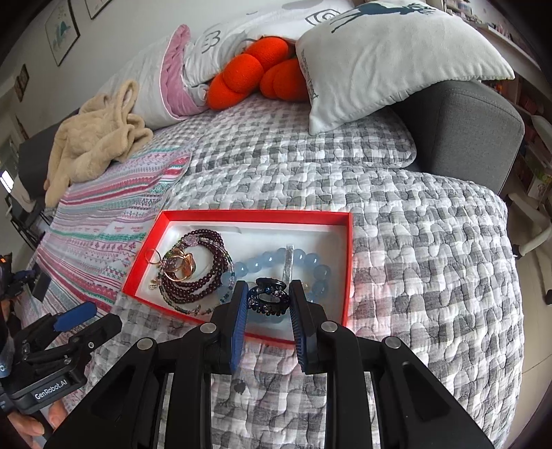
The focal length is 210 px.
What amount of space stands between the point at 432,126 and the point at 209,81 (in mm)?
763

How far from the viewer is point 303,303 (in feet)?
0.31

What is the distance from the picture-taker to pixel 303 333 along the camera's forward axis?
75 mm

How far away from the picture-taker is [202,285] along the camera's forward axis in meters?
0.16

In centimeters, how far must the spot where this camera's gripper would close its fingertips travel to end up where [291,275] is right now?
1.9

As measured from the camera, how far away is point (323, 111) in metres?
0.31

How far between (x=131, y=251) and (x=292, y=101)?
20.18 inches

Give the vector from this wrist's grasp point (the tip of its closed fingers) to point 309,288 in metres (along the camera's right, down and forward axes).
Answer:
(0.026, 0.000, 0.007)

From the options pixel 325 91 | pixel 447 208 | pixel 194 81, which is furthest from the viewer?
pixel 194 81

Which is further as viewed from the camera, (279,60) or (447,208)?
(279,60)

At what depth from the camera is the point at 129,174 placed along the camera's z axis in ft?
1.69

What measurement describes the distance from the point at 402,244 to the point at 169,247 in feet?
0.75

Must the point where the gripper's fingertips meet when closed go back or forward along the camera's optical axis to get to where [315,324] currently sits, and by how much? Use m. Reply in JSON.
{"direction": "back", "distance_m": 0.049}

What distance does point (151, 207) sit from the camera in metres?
0.38

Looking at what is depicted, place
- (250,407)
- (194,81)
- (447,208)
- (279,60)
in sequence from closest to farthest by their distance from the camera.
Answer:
(250,407) → (447,208) → (279,60) → (194,81)

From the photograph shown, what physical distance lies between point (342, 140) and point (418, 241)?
223 millimetres

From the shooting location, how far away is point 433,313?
12.9 centimetres

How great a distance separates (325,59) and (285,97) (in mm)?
229

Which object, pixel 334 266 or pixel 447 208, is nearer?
pixel 334 266

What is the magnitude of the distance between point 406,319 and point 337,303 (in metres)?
0.07

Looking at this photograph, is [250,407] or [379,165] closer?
[250,407]

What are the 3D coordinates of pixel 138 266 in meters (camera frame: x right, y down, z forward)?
(-0.123, 0.031, 0.168)

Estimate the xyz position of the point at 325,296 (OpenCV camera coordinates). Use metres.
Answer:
(0.036, 0.040, 0.128)

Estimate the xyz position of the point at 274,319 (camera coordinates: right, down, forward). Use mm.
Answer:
(3, 57, 132)

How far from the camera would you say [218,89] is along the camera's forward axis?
0.52 meters

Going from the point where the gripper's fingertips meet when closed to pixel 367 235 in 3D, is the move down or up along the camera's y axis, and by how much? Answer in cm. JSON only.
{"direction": "up", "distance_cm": 3.5}

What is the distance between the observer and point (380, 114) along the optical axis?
0.35 m
